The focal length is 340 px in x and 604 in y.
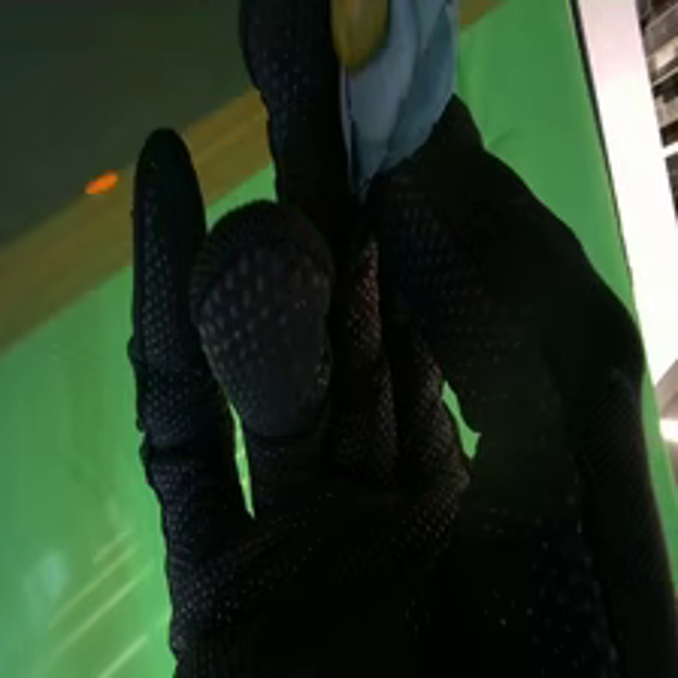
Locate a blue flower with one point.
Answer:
(407, 77)

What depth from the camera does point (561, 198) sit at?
2.750 ft

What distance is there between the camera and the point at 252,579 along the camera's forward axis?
84 mm
